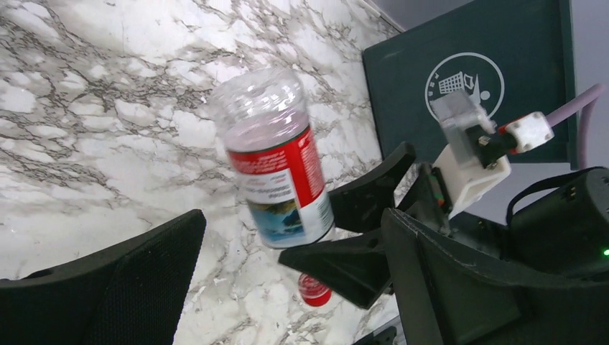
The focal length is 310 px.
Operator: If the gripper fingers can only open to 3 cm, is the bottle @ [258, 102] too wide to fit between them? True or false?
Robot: true
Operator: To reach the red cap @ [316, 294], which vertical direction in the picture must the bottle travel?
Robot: down
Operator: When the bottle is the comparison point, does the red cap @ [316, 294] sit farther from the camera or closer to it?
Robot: farther
